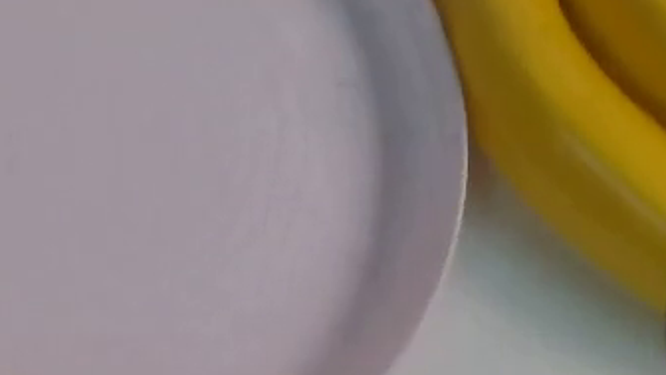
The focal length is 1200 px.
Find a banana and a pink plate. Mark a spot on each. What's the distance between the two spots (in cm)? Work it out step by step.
Banana: pixel (569, 141), depth ≈ 30.9 cm
Pink plate: pixel (98, 122), depth ≈ 32.4 cm
Gap in the image plane ≈ 12.4 cm
Depth gap = 32.4 - 30.9 = 1.5 cm
Straight-line distance = √(gap in the image plane² + depth gap²) = √(12.4² + 1.5²) = 12.5 cm
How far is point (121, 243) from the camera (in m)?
0.309
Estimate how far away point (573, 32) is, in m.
0.346
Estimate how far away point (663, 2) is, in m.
0.334
